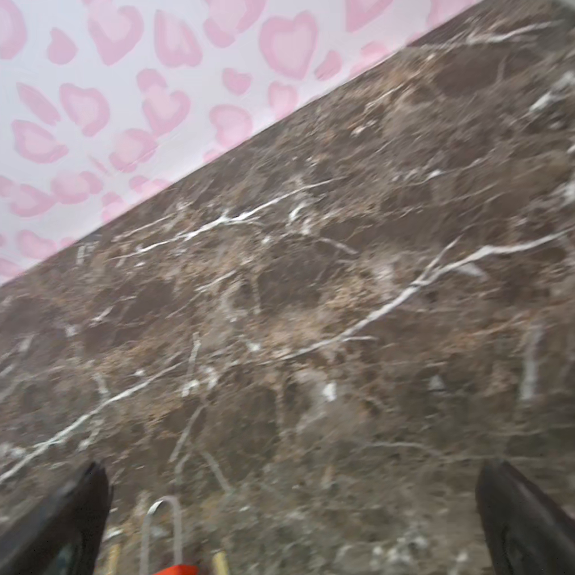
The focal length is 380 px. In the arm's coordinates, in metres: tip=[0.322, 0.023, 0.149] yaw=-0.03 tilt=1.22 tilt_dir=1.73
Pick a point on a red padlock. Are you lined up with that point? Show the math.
Red padlock: pixel (181, 573)
Going straight down, the gripper lands at: (420, 547)
Offset right in the picture ≈ -0.137 m
Offset up in the picture ≈ -0.005 m
Picture right, in the arm's axes = (cos(yaw), sin(yaw)) = (cos(-0.03), sin(-0.03)) = (1.000, -0.030)
Picture up, in the arm's axes = (-sin(yaw), cos(yaw)) = (0.030, 1.000)
Move = offset right × picture right + offset up × picture up = -0.137 × (1.000, -0.030) + (-0.005) × (0.030, 1.000) = (-0.137, -0.001) m
Goal = tip + move = (0.322, 0.023) + (-0.137, -0.001) = (0.185, 0.022) m
Distance to move = √((-0.137)² + (-0.001)²) = 0.137 m
Lined up (within 0.02 m)? 0.137 ≥ 0.02, so no
